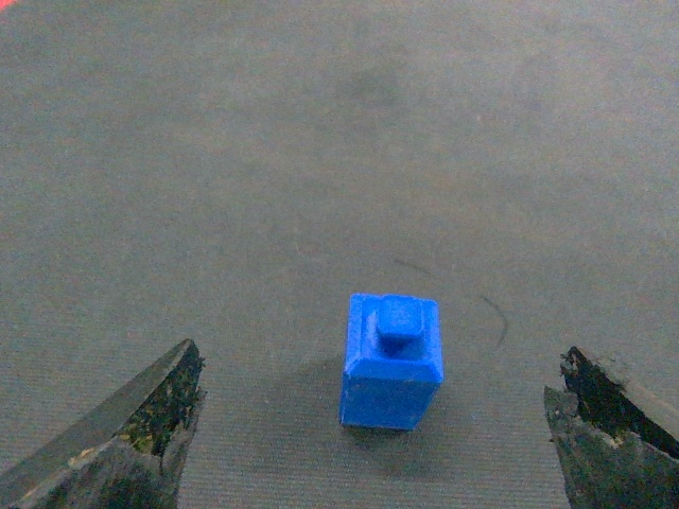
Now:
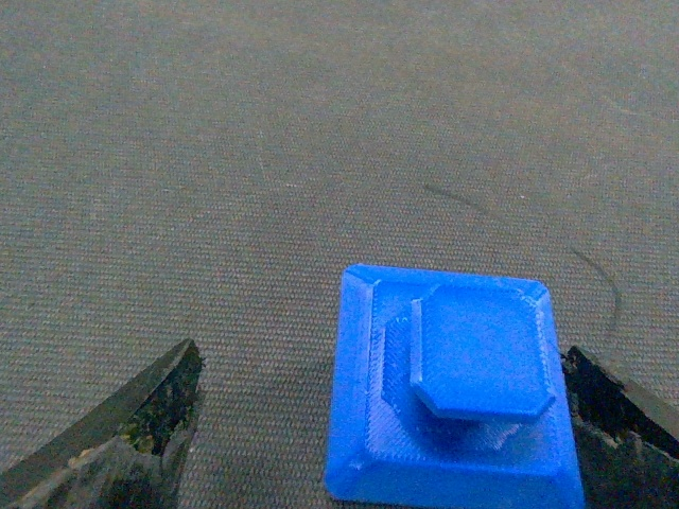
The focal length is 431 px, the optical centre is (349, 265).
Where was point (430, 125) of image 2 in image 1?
[399, 223]
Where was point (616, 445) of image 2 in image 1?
on the gripper
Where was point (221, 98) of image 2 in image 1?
[269, 207]
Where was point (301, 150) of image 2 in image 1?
[320, 239]
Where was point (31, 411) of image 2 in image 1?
hidden
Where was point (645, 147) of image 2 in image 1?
[533, 236]
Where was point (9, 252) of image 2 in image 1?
[156, 298]
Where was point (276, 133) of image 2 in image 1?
[304, 229]
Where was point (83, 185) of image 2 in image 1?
[192, 260]
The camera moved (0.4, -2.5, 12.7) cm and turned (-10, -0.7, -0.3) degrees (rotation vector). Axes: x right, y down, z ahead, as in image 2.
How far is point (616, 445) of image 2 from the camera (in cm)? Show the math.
In image 1: it moves with the camera, so can't triangulate
Estimated depth ≈ 8.0 cm
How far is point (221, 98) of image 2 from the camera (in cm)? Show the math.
In image 1: (269, 207)
Lens distortion: small
Without the rotation = (269, 207) rotated by (10, 0.7, 0.3) degrees = (272, 128)
Parallax in x = 272 - 221 = 51 px
Pixels from centre = 272 - 349 = -77 px
Depth = (focal length · move right - pixels from centre · move ahead) / parallax = (431 · 0.4 - (-77) · 12.7) / 51 = (172.4 - (-977.9)) / 51 = 1150.3 / 51 = 22.6 cm
